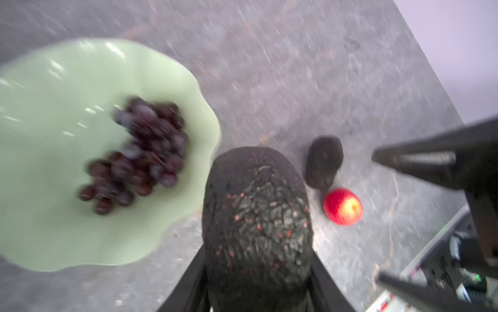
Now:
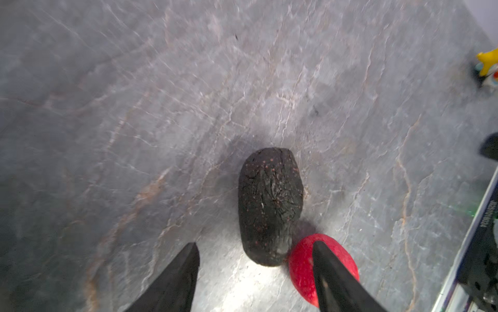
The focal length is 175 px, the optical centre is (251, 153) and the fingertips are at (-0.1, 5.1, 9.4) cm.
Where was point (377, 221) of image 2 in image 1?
[375, 205]
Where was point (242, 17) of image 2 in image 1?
[322, 73]
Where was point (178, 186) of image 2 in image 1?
[277, 141]
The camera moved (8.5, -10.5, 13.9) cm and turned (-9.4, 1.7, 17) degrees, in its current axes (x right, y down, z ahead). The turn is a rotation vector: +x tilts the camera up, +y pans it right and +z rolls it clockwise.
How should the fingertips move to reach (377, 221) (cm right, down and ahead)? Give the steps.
In image 1: (375, 205)
Lens distortion: small
Corrected for the turn = (375, 205) rotated by (9.4, -1.7, -17) degrees = (371, 139)
Disparity in y = 139 - 221 = -82 px
Pixels from centre = 139 - 153 = -14 px
Depth = (focal length * move down - pixels from centre * move ahead) / disparity = (175 * (-10.5) - (-14) * 13.9) / (-82) = (-1837.5 - (-194.6)) / (-82) = -1642.9 / (-82) = 20.0 cm
Right of the camera ≈ 14.5 cm
Down from the camera ≈ 7.2 cm
Offset = (right, down, depth) - fingertips = (14.5, 7.2, 20.0) - (-0.1, 5.1, 9.4) = (14.6, 2.1, 10.6) cm
Is that point where the fingertips would close? no
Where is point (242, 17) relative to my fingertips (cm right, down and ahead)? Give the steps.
In image 1: (322, 73)
Lens distortion: small
Corrected for the turn = (322, 73) rotated by (9.4, -1.7, -17) degrees = (290, 17)
Disparity in x = 290 - 242 = 48 px
Pixels from centre = 290 - 251 = 39 px
Depth = (focal length * move right - pixels from centre * move ahead) / disparity = (175 * 8.5 - 39 * 13.9) / 48 = (1487.5 - 542.1) / 48 = 945.4 / 48 = 19.7 cm
Right of the camera ≈ -1.0 cm
Down from the camera ≈ -14.3 cm
Offset = (right, down, depth) - fingertips = (-1.0, -14.3, 19.7) - (-0.1, 5.1, 9.4) = (-0.9, -19.4, 10.3) cm
Is that point where the fingertips would close? no
